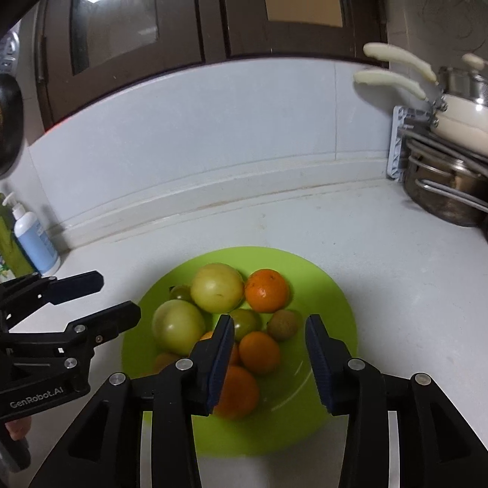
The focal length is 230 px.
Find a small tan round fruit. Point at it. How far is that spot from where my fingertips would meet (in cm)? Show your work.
Where the fingertips would meet: at (271, 321), depth ≈ 12.9 cm
Small tan round fruit: at (283, 324), depth ≈ 18.6 cm
Forward = object depth - fingertip depth = 18.6 - 12.9 = 5.7 cm
Right of the fingertips ≈ 1.1 cm
Down from the fingertips ≈ 1.8 cm
Distance = √(forward² + right² + down²) = √(5.7² + 1.1² + 1.8²) = 6.1 cm
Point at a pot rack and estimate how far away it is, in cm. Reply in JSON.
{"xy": [408, 121], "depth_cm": 32.8}
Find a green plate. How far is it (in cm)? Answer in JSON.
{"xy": [289, 412], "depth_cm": 13.8}
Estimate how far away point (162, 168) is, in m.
0.341
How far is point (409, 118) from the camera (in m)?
0.327
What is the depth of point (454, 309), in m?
0.194
